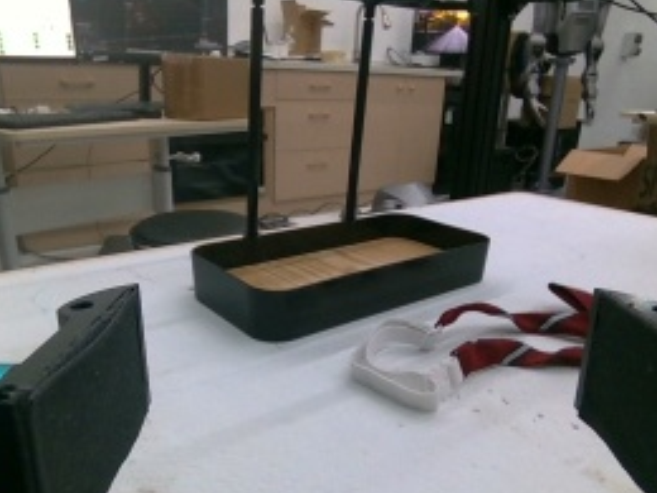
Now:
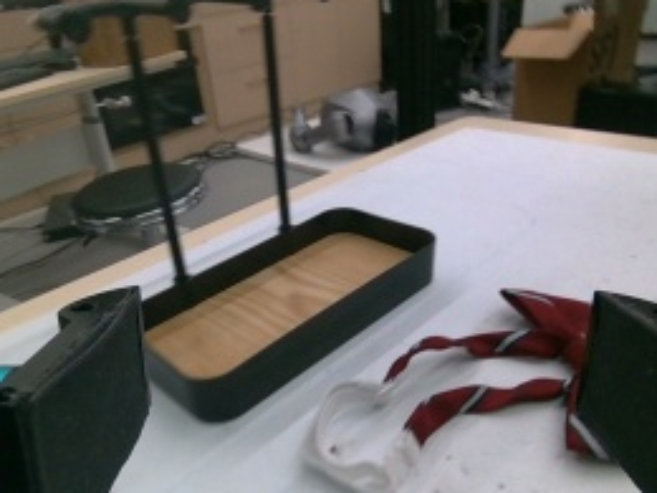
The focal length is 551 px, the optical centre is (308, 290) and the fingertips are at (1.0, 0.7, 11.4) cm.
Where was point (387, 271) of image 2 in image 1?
[440, 254]
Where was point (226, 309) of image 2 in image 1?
[285, 268]
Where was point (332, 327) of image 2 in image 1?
[384, 295]
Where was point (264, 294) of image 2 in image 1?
[322, 264]
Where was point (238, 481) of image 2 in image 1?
[287, 379]
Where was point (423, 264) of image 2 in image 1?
[475, 261]
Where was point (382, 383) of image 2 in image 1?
[432, 326]
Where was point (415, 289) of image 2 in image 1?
[465, 283]
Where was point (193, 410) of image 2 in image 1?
[247, 331]
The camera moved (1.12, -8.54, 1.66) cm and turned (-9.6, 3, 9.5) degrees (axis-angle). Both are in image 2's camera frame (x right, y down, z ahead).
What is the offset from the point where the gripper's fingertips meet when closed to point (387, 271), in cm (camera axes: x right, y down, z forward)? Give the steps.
Same point in image 1: (440, 254)
Lens distortion: small
Without the rotation = (440, 254) rotated by (9.6, -3, -9.5) degrees = (398, 141)
Shift in y = 141 - 271 = -130 px
Pixels from centre = 141 - 290 = -149 px
Depth = (focal length * move down - pixels from centre * move ahead) / shift = (551 * (-8.54) - (-149) * 1.66) / (-130) = (-4705.54 - (-247.34)) / (-130) = -4458.2 / (-130) = 34.3 cm
Right of the camera = (x - centre x) * depth / focal length = (387 - 308) * 34.3 / 551 = 4.9 cm
Down from the camera = (y - centre y) * depth / focal length = (271 - 290) * 34.3 / 551 = -1.2 cm
From the fingertips = (right, down, depth) - fingertips = (4.9, -1.2, 34.3) - (1.0, 0.7, 11.4) = (3.9, -1.9, 22.9) cm
Would closing now pinch that exact spot? no
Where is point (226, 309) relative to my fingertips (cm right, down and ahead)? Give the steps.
Same point in image 1: (285, 268)
Lens distortion: small
Without the rotation = (285, 268) rotated by (9.6, -3, -9.5) degrees = (244, 181)
Shift in y = 181 - 309 = -128 px
Pixels from centre = 181 - 290 = -109 px
Depth = (focal length * move down - pixels from centre * move ahead) / shift = (551 * (-8.54) - (-109) * 1.66) / (-128) = (-4705.54 - (-180.94)) / (-128) = -4524.6 / (-128) = 35.3 cm
Right of the camera = (x - centre x) * depth / focal length = (226 - 308) * 35.3 / 551 = -5.3 cm
Down from the camera = (y - centre y) * depth / focal length = (309 - 290) * 35.3 / 551 = 1.2 cm
From the fingertips = (right, down, depth) - fingertips = (-5.3, 1.2, 35.3) - (1.0, 0.7, 11.4) = (-6.3, 0.5, 23.9) cm
Would closing now pinch that exact spot? no
